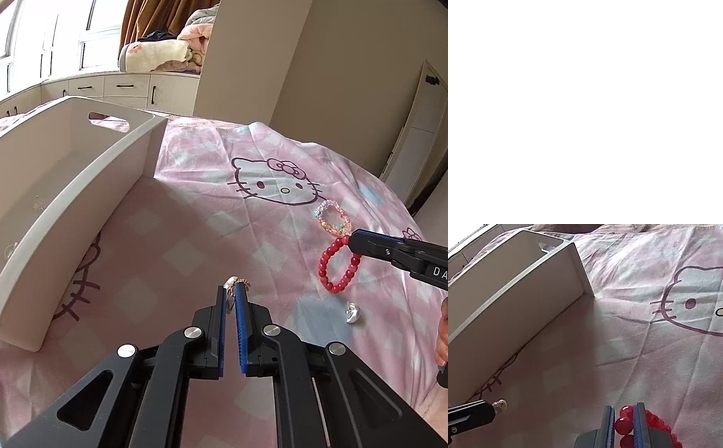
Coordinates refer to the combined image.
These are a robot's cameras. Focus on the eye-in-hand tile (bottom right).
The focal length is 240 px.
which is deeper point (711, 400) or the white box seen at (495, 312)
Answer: The white box seen at (495, 312).
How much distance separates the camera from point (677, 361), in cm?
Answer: 22.0 cm.
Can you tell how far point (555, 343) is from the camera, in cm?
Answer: 33.0 cm.
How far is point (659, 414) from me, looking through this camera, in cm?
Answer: 19.6 cm.
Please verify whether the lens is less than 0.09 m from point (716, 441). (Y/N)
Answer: N.
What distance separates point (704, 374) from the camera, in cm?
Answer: 19.5 cm.
